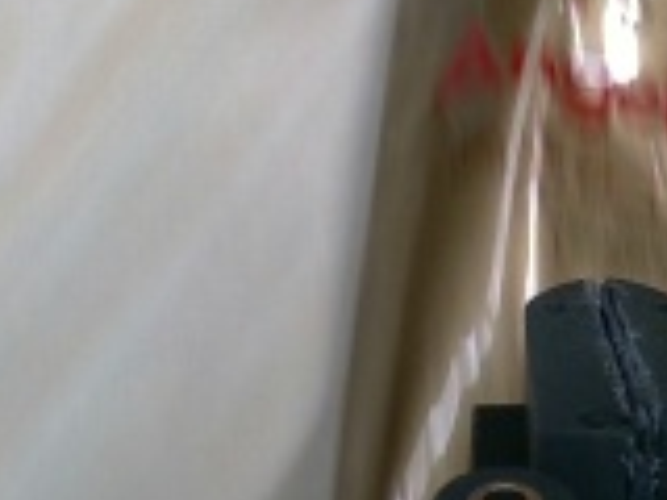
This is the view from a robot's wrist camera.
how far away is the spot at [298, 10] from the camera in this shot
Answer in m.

About 0.185 metres from the camera.

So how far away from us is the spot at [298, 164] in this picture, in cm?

The spot at [298, 164] sits about 17.0 centimetres away.

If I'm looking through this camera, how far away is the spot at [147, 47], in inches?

Close to 7.2 inches.

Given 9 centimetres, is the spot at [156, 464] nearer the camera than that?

nope

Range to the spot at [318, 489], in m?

Depth: 0.144 metres.

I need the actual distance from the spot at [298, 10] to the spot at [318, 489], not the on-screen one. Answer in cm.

About 9.4 centimetres.

